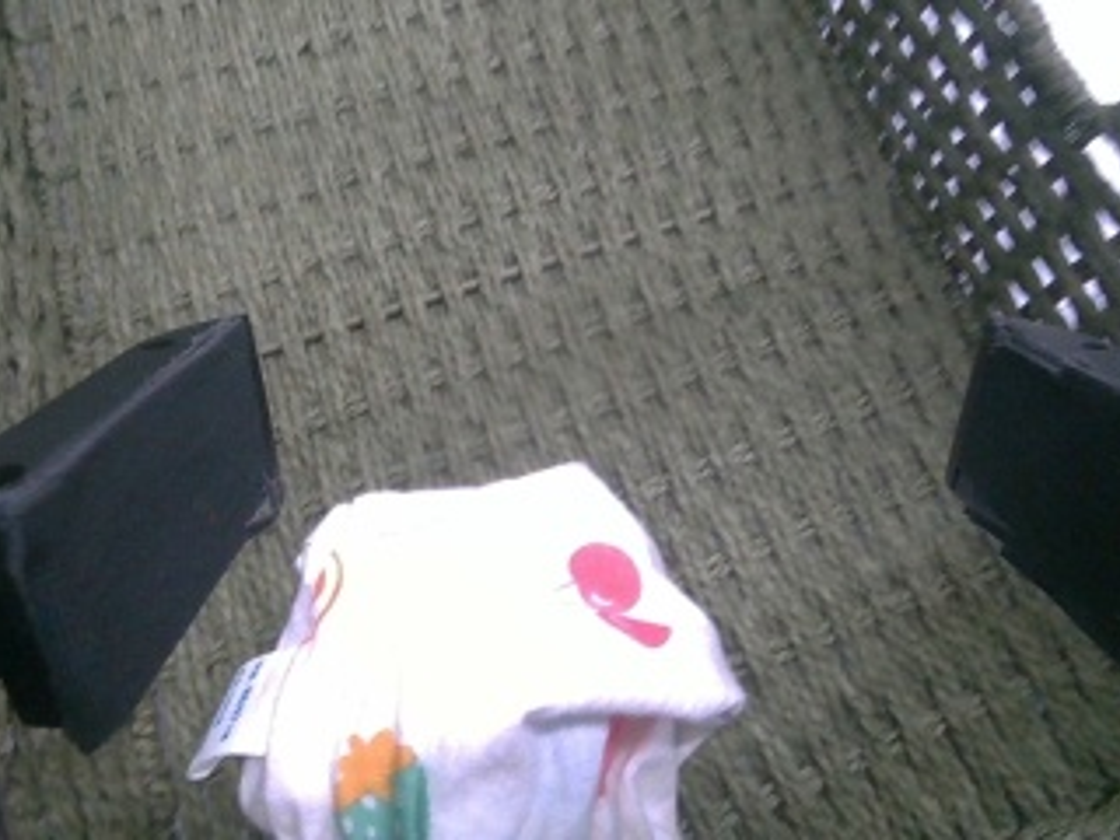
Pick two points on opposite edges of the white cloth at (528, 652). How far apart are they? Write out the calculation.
Real size ~ 8.6 cm
Edge pixels: (281, 652), (722, 652)
Apparent size = 722 - 281 = 441 px
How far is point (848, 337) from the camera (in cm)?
22.2
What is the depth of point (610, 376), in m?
0.213
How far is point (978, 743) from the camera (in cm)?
18.9
